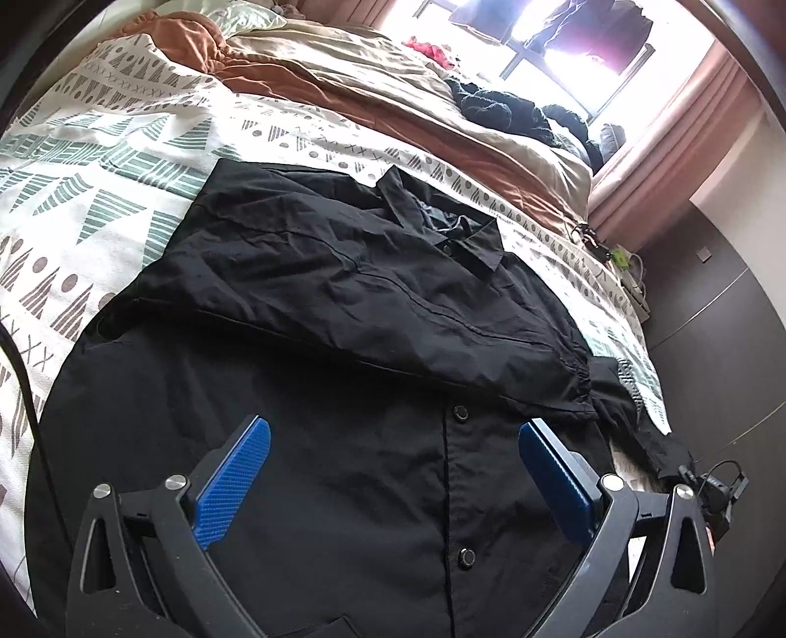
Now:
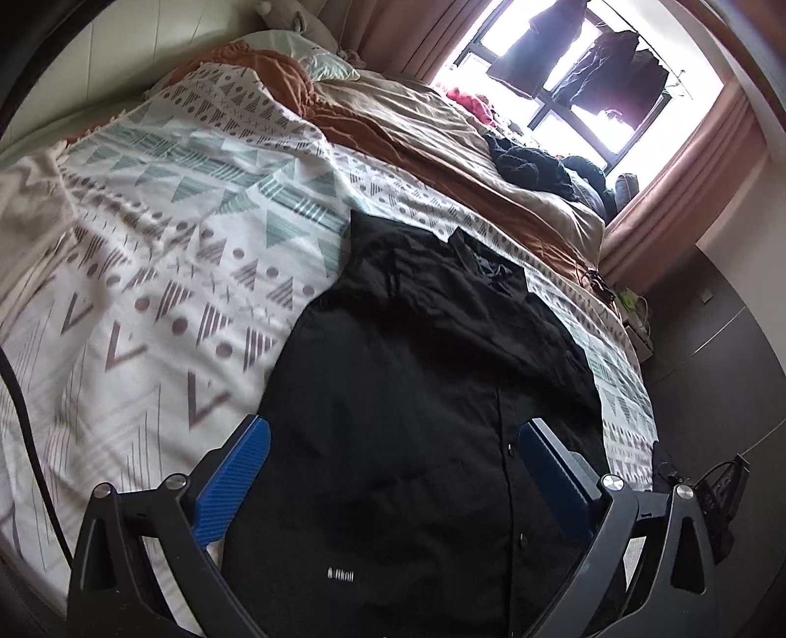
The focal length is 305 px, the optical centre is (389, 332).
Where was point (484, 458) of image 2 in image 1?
[403, 591]
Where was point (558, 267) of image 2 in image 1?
[542, 220]
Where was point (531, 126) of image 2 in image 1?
[502, 76]
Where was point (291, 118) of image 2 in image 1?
[184, 73]
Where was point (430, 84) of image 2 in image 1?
[380, 29]
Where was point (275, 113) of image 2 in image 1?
[165, 72]
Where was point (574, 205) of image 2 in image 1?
[555, 151]
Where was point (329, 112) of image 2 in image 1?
[242, 61]
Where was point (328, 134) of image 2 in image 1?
[234, 83]
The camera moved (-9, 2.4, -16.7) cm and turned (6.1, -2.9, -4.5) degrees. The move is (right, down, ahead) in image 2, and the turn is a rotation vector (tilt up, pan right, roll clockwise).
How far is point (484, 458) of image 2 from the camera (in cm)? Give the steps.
In image 1: (403, 591)
Lens distortion: too large to triangulate
Depth ≈ 26.6 cm
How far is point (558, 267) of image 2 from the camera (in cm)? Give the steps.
In image 1: (542, 220)
Lens distortion: too large to triangulate
Depth ≈ 81.7 cm
